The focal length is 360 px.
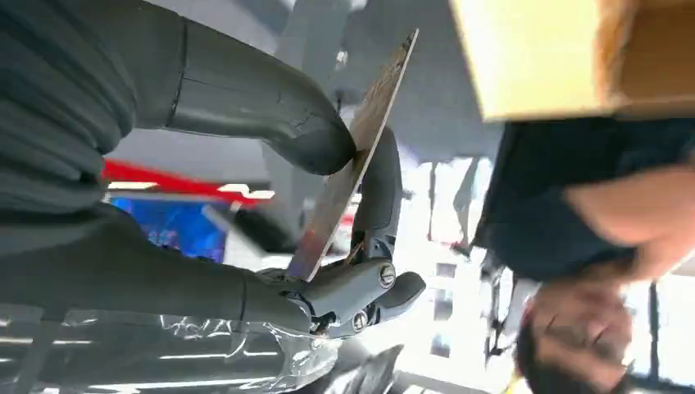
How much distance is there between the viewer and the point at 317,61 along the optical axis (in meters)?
1.241

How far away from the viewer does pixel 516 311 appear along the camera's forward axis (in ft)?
5.499

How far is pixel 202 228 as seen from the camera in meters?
6.642

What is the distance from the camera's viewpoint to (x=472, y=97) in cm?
218.3

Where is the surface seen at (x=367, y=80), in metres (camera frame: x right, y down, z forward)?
(0.115, -0.709, 2.106)

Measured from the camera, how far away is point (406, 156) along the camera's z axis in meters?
3.690

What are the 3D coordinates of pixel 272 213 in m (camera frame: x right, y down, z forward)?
(-0.245, 0.044, 1.150)

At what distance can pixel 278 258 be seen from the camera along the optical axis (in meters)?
0.999

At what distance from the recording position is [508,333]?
169.2cm

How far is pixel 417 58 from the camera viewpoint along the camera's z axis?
181.2cm

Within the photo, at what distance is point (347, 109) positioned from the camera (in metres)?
2.628
